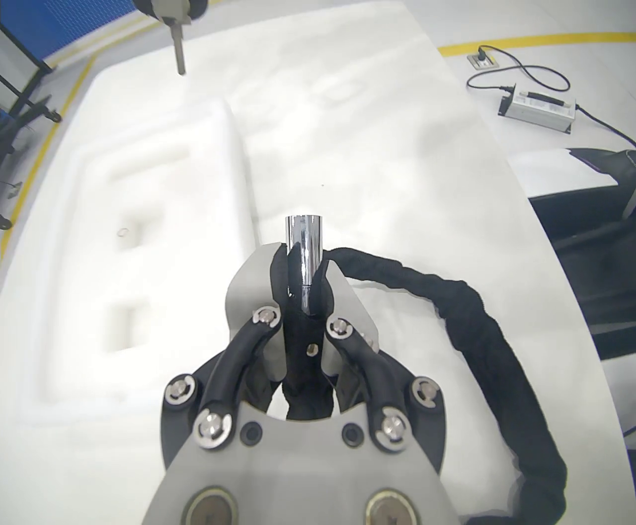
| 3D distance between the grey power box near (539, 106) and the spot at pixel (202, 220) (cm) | 134.1 |
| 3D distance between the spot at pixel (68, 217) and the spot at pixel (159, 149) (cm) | 12.2 |
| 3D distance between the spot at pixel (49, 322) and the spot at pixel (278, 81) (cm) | 39.2 |
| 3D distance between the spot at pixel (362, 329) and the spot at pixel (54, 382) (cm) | 24.4 |
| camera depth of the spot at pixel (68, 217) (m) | 0.242 |
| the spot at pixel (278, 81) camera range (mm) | 331 |
